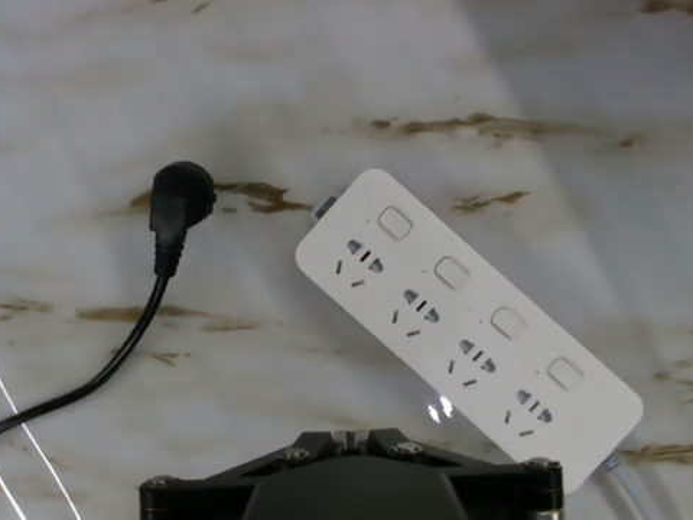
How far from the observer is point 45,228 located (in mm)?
397

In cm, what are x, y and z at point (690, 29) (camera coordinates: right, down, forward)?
(19.9, -13.3, 37.6)

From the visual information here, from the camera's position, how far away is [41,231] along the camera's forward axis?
397 mm

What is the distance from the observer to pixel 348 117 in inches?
15.23

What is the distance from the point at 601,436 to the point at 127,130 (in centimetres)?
32.5

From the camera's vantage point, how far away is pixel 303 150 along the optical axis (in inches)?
15.31

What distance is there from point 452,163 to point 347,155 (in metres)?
0.06

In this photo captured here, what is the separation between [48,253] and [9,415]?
0.10m

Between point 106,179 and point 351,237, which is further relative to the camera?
point 106,179

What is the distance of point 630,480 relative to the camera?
1.264 ft

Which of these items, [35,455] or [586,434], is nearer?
[586,434]

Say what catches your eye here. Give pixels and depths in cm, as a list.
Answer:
- plug [179,195]: 34.7 cm

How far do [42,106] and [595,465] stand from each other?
382 millimetres

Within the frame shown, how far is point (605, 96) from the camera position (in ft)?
1.25

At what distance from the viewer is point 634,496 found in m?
0.39

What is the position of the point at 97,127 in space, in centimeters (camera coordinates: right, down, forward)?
(-14.8, -7.8, 39.3)

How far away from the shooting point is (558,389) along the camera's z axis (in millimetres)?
360
